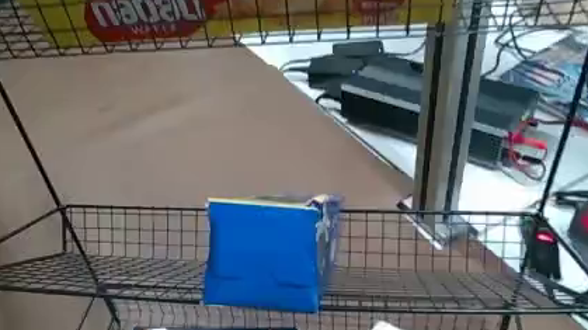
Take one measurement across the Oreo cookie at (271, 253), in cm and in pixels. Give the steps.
Real size ~ 5.3 cm
Edges: (269, 310), (273, 200)
Apparent size = sqrt((273 - 269)**2 + (310 - 200)**2) = 110 px
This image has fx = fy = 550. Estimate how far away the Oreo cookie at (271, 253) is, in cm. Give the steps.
Distance = focal length * real size / apparent size = 550 * 5.3 / 110 = 26.5 cm
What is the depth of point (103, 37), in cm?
26.3
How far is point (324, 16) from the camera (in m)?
0.236
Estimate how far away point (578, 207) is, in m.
0.577
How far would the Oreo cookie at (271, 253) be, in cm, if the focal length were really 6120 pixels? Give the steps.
Distance = focal length * real size / apparent size = 6120 * 5.3 / 110 = 294.9 cm
